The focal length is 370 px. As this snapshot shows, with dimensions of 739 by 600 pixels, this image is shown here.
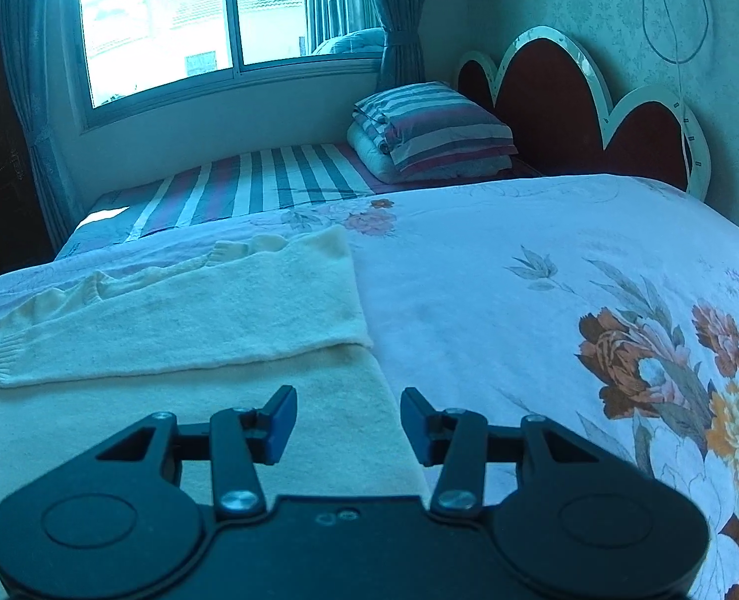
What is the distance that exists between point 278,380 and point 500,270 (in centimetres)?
22.0

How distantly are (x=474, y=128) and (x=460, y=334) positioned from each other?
116.3 cm

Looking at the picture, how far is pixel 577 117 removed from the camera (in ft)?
3.44

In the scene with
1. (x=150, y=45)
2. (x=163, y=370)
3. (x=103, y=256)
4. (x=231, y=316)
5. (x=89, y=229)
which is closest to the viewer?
(x=163, y=370)

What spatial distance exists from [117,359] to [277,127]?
1.72m

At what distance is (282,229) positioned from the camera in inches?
15.93

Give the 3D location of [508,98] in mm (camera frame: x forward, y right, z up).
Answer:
(1371, 621, 886)

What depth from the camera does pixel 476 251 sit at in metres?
0.35

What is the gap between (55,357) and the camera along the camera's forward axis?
0.23 meters

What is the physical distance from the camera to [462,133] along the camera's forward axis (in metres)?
1.19

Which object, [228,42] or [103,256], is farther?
[228,42]

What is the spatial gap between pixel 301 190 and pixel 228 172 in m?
0.51

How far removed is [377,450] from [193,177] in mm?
1705

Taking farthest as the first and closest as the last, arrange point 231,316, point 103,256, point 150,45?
point 150,45 → point 103,256 → point 231,316

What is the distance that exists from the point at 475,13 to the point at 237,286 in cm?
199.5

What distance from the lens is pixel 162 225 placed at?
1.12m

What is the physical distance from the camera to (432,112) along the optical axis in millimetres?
1192

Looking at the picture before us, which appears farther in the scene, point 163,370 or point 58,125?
point 58,125

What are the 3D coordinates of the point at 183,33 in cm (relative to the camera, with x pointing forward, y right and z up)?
(132.0, -90.7, 135.5)

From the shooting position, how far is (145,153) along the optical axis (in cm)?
150.9

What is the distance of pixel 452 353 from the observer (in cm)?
25.1

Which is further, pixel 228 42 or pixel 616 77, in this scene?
pixel 228 42

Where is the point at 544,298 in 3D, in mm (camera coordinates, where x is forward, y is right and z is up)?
(295, 152, 2)
